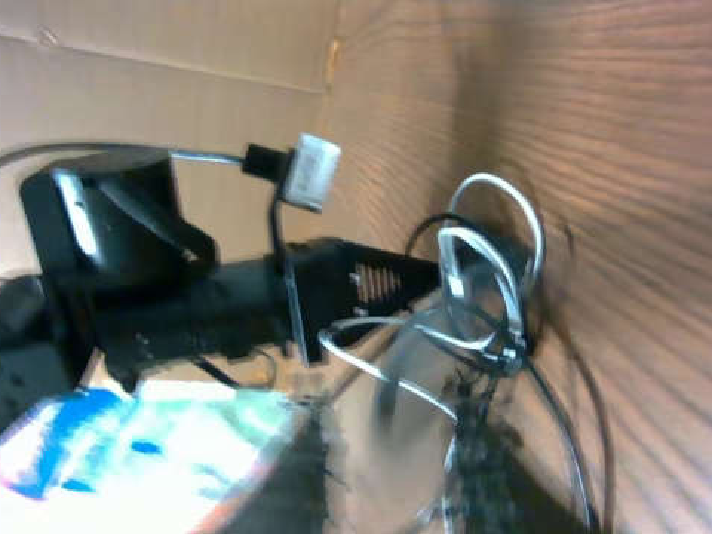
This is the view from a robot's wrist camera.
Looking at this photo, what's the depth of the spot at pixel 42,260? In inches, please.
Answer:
about 9.7 in
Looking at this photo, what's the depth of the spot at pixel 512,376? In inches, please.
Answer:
about 9.3 in
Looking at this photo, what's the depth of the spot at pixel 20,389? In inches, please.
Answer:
about 9.6 in
